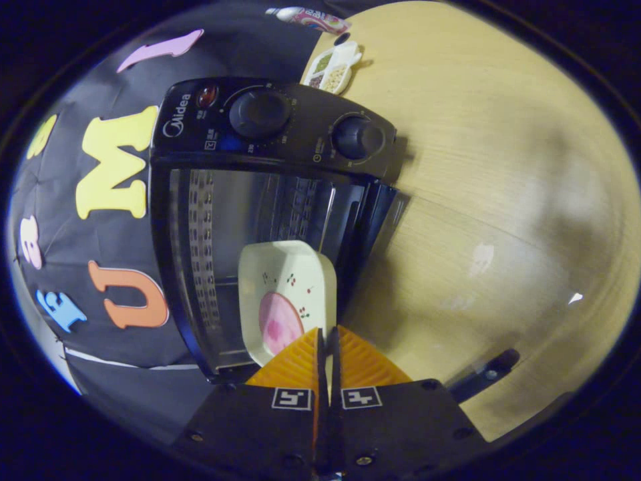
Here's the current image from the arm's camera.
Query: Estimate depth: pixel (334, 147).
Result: ~134mm
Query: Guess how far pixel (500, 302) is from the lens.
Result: ~110mm
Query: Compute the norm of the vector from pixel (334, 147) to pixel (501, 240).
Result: ~143mm
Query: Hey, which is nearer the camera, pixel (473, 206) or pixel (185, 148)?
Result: Pixel (185, 148)
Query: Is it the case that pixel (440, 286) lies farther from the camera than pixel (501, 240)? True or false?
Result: True
